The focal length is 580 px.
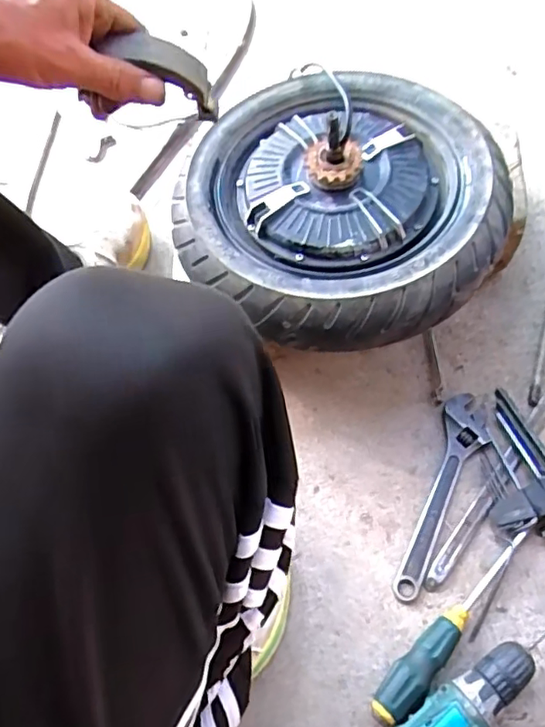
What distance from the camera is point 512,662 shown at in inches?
21.52

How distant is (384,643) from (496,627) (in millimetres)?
116

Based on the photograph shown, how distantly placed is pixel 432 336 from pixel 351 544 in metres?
0.28

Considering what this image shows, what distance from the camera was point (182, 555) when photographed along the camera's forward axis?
0.865 feet

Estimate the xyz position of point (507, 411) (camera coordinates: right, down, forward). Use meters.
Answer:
(0.281, 0.057, 0.690)

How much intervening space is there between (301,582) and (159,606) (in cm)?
38.2

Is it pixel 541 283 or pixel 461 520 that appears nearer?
pixel 461 520

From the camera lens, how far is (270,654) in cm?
58.8

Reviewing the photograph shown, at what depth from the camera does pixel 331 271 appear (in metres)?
0.60

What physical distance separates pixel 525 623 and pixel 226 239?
50.2cm

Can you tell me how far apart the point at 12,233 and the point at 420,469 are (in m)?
0.49

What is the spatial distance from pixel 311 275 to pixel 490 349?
28.0 cm

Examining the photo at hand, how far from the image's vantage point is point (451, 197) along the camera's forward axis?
0.63 metres

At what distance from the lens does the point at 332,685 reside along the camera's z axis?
581mm

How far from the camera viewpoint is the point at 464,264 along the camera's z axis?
0.58 m

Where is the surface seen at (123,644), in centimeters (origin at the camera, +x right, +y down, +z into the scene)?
(-6.8, 12.9, 27.3)

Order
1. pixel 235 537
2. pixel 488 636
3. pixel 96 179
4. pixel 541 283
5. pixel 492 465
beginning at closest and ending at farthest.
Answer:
1. pixel 235 537
2. pixel 488 636
3. pixel 492 465
4. pixel 541 283
5. pixel 96 179

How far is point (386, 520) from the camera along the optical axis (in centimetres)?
65.0

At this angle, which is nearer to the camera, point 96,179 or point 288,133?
point 288,133

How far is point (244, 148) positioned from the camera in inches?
28.01

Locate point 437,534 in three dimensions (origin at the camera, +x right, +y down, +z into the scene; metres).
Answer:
(0.180, 0.185, 0.634)

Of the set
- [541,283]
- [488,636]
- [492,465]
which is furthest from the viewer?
[541,283]

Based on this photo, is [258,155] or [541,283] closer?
[258,155]
